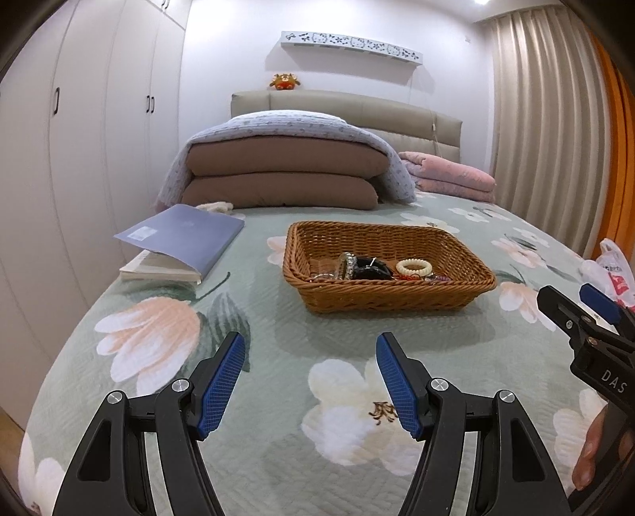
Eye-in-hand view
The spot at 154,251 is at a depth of 12.9 in.
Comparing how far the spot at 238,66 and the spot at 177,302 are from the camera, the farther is the spot at 238,66.
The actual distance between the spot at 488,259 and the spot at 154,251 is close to 27.0 in.
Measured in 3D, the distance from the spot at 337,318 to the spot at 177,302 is 8.5 in.
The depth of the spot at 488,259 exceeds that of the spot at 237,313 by 7.2 in.
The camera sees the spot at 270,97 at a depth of 56.4 in.
